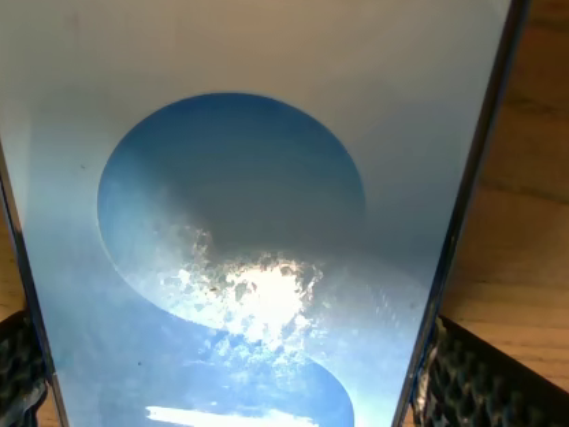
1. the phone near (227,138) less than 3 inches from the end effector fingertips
Yes
